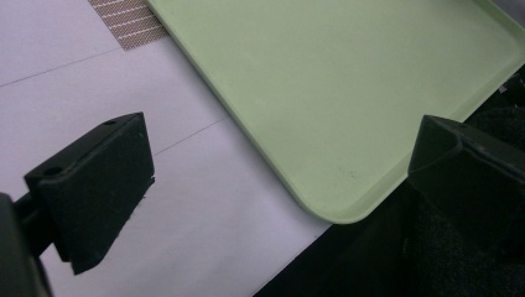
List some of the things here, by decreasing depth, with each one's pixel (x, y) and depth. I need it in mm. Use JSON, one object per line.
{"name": "light green tray", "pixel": [334, 94], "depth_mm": 230}
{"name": "brown woven placemat", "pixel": [131, 22], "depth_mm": 218}

